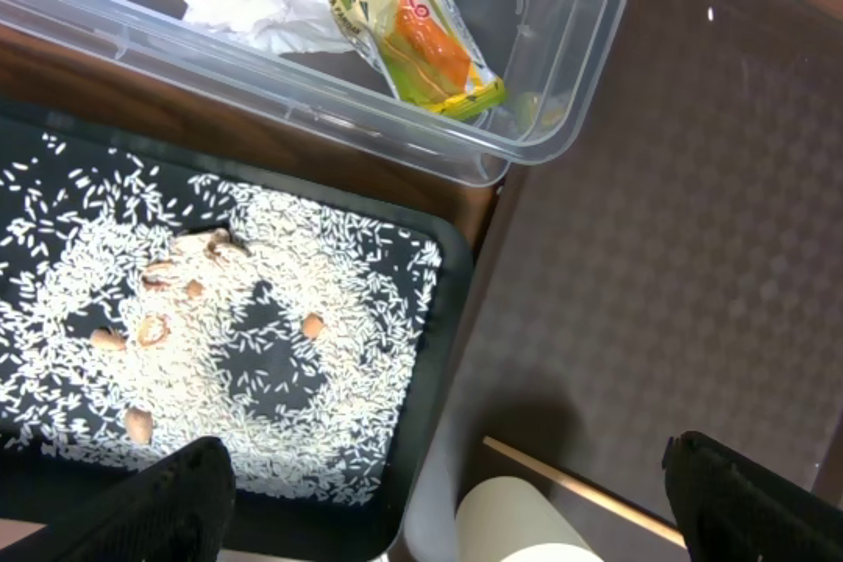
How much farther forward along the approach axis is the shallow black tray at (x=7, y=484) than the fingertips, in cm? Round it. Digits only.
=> 11
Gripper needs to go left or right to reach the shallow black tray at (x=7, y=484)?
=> left
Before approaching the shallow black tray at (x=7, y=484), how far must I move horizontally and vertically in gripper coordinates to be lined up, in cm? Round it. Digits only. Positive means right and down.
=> -22, 13
